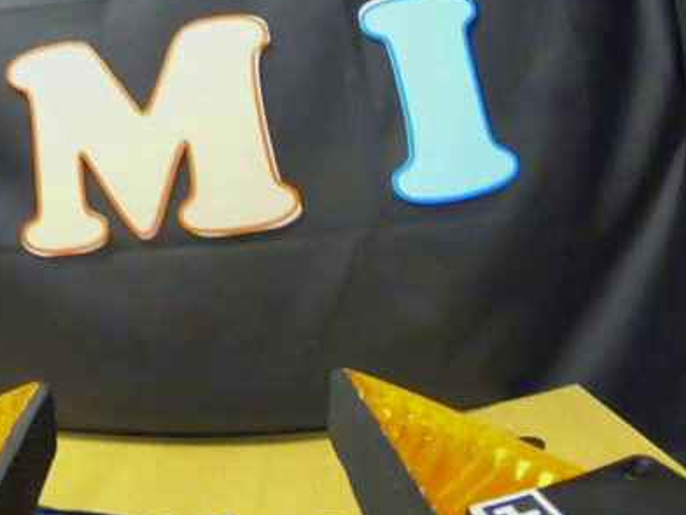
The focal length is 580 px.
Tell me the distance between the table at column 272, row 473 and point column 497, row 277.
roughly 40 centimeters
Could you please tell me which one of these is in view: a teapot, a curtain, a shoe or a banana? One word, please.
Curtain
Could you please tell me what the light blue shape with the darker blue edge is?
It is a cut-out of the capital letter I.
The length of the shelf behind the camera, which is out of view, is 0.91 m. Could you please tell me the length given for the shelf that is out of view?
The shelf's length is given as 0.91 m.
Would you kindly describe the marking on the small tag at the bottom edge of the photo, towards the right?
Black and white blocky pattern
